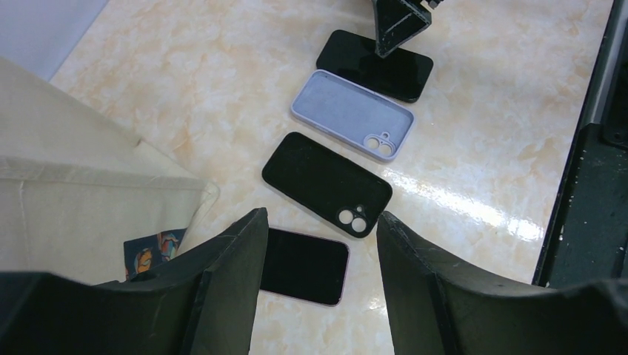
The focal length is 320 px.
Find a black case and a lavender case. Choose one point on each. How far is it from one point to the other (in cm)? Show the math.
Black case: pixel (315, 175), depth ≈ 39.5 cm
Lavender case: pixel (336, 106), depth ≈ 42.1 cm
Offset in the image plane ≈ 9.5 cm
Depth offset = 42.1 - 39.5 = 2.6 cm
Total distance = sqrt(offset in the image plane^2 + depth offset^2) = sqrt(9.5^2 + 2.6^2) = 9.8 cm
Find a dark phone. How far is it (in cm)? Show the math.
Position in the image: (395, 74)
Edge pixels: (324, 48), (425, 82)
Span in pixels = sqrt((425 - 324)^2 + (82 - 48)^2) = 107 px
Actual span ≈ 14.5 cm
Distance = focal length * actual span / span in pixels = 320 * 14.5 / 107 = 43.4 cm
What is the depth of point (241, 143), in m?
0.421
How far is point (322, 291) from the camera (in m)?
0.351
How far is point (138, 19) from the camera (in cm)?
49.8
